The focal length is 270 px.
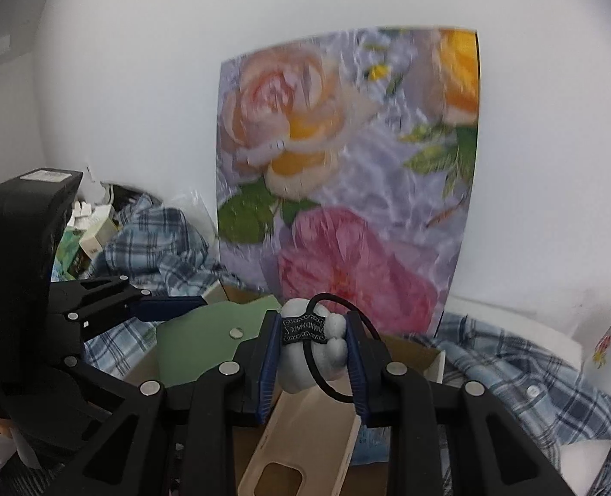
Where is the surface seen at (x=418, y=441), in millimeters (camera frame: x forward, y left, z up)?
(46, -26, -45)

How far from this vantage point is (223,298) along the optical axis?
28.4 centimetres

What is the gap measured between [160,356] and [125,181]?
63.3 cm

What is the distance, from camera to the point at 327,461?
13.5 centimetres

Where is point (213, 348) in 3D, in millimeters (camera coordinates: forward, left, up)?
(151, 58, -63)

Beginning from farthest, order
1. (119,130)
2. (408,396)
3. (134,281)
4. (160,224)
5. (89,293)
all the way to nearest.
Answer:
(119,130)
(160,224)
(134,281)
(89,293)
(408,396)

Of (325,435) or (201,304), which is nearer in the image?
(325,435)

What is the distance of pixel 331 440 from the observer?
147 mm

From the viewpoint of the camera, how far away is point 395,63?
0.569 feet

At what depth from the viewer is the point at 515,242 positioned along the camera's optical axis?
219 mm

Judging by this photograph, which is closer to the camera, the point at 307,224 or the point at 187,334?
the point at 187,334

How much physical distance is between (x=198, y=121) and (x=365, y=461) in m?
0.45

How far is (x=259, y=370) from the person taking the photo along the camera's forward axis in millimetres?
78

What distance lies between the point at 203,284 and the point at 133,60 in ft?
1.60

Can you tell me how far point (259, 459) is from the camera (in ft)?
0.50

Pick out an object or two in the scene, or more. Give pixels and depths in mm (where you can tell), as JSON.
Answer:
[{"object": "plaid shirt", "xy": [525, 385]}, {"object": "white plush hair tie", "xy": [310, 363]}, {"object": "box", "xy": [433, 361], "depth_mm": 190}, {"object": "beige phone case", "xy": [301, 450], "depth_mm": 149}]

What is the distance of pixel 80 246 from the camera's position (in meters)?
0.36

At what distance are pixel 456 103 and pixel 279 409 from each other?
10.99 inches
